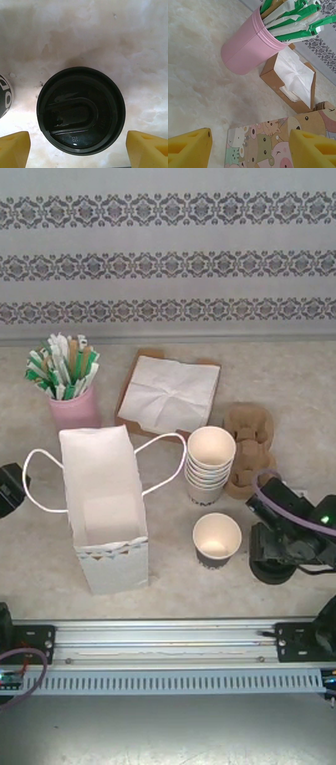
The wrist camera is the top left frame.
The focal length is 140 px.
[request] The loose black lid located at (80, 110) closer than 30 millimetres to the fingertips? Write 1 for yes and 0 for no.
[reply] 0
